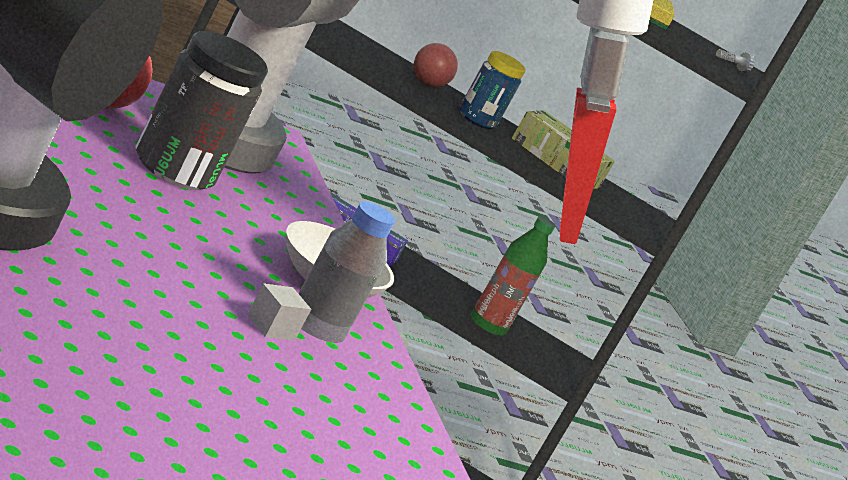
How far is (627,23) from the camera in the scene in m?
1.65

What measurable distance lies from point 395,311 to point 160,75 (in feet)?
2.00

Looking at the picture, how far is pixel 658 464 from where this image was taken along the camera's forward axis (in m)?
3.81

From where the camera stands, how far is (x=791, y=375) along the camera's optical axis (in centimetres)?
456.6

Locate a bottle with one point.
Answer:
[346, 272]

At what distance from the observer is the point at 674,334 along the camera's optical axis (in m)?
4.44

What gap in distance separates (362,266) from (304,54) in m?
3.10

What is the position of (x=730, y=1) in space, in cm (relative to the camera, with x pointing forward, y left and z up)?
(507.2, -73.1, 56.9)

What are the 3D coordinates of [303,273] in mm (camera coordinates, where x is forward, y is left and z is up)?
(1671, 95, -26)

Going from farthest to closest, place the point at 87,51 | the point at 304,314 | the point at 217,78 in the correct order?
the point at 217,78 > the point at 304,314 > the point at 87,51

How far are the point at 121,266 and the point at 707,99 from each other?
3.79 metres

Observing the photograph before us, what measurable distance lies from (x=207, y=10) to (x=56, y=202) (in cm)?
167.8

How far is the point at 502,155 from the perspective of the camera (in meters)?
3.09

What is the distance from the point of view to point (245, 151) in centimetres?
180.9

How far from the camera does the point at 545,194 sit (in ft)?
15.87

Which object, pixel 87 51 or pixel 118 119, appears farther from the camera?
pixel 118 119

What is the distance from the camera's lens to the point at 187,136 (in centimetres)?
170.8

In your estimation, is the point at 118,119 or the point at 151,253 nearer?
the point at 151,253
